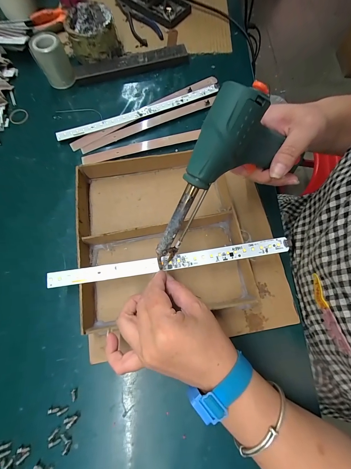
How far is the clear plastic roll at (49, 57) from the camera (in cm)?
38.6
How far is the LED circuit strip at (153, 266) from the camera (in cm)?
26.8
